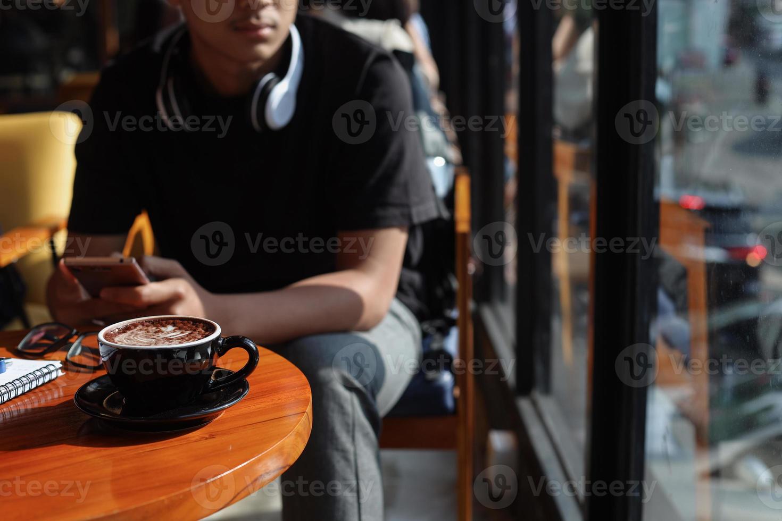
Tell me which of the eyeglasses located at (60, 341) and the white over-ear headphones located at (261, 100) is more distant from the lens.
The white over-ear headphones is further away.
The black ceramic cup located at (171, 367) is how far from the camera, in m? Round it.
0.97 m, roughly.
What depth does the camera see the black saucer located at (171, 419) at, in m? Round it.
Around 0.96 m.
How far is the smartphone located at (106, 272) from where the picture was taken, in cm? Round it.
The smartphone located at (106, 272) sits about 123 cm away.
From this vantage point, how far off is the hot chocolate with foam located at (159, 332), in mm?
Estimated at 1016 mm.
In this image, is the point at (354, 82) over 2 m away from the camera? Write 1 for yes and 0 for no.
0
